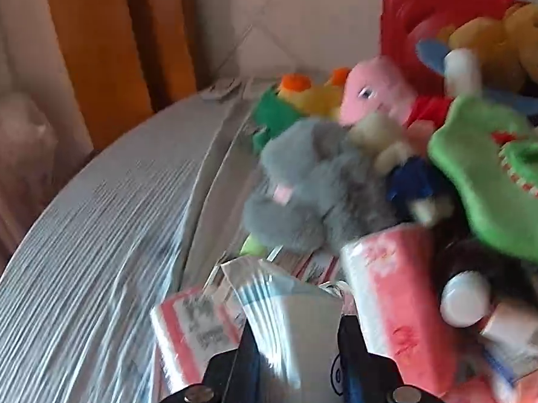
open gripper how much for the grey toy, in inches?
4.5 inches
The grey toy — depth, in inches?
10.5 inches
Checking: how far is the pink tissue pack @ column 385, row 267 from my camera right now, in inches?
8.9 inches
